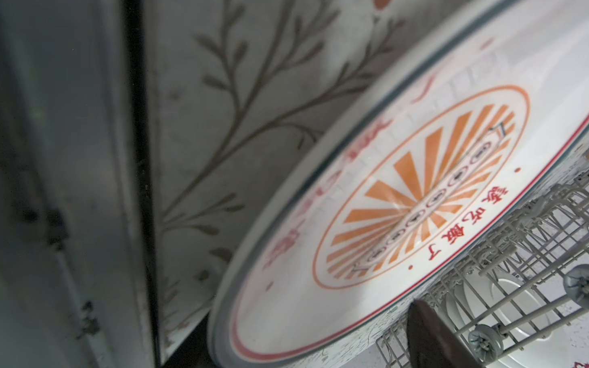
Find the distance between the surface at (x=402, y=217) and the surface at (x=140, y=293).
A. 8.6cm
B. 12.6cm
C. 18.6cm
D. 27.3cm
A. 8.6cm
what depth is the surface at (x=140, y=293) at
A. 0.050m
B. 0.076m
B. 0.076m
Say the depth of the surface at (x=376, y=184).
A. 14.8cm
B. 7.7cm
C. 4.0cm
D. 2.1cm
B. 7.7cm
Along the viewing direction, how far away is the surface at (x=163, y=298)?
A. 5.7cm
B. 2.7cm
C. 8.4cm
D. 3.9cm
C. 8.4cm
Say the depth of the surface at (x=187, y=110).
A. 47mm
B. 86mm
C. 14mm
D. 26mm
A. 47mm
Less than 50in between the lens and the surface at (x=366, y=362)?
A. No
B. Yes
B. Yes
